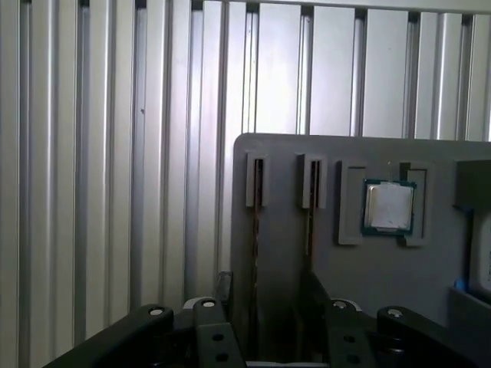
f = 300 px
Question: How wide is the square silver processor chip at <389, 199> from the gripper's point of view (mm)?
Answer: approx. 32 mm

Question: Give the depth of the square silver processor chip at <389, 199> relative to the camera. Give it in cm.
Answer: approx. 20.3 cm

